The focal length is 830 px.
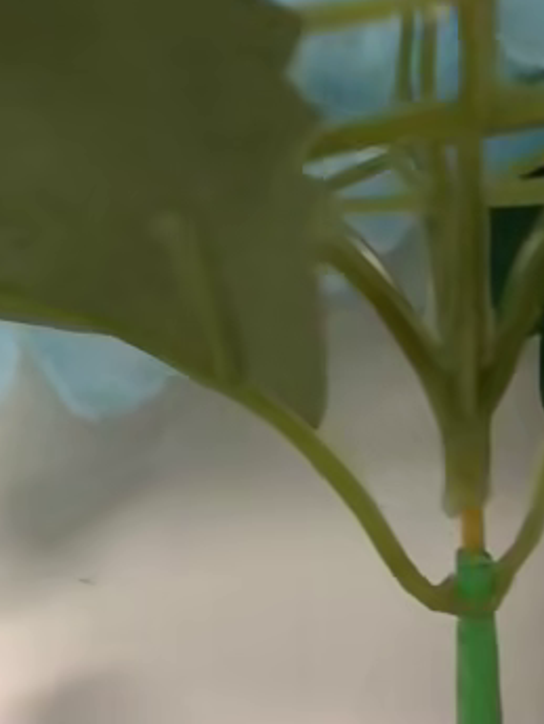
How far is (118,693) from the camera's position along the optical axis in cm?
12.9

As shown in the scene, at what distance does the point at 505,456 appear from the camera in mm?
125

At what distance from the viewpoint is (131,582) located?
0.423 feet

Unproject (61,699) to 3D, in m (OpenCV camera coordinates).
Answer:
(-0.032, 0.051, 0.129)

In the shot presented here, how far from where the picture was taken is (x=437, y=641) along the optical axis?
0.124 meters

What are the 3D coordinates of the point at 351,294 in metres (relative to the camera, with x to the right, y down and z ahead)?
(0.012, -0.010, 0.123)

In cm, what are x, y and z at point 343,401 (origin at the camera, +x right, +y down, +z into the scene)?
(1.1, 0.6, 12.7)

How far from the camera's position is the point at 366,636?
0.125m

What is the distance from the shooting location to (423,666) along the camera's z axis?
12.4 cm

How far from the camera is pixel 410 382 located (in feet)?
0.412

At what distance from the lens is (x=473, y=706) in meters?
0.124

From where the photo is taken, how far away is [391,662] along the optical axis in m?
0.125

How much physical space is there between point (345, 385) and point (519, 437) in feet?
0.090

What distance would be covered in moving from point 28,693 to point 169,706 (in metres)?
0.022
